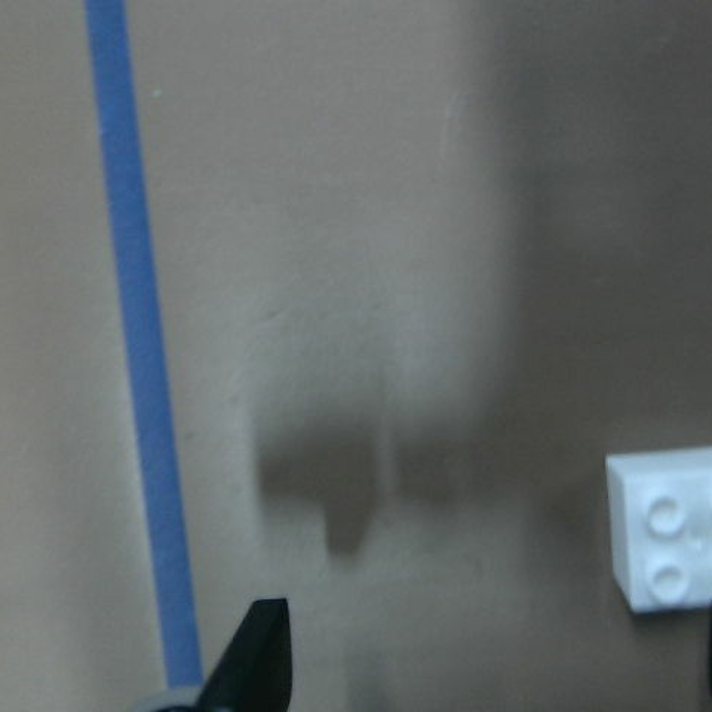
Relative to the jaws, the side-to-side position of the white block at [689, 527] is 2 in to the right.
